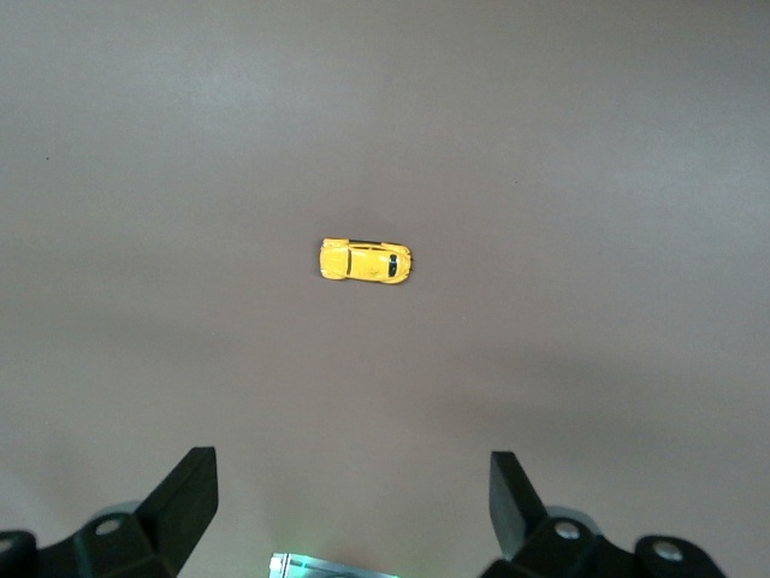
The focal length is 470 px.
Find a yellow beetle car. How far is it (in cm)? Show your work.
Location: (367, 260)
Edge pixels: (319, 257), (412, 265)
Apparent size = √((412 - 319)² + (265 - 257)²) = 93 px
Physical size ≈ 11.0 cm
Distance = focal length · physical size / apparent size = 470 · 11.0 / 93 = 55.6 cm
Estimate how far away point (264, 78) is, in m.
0.527
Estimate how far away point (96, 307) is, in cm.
59.1
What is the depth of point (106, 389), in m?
0.613
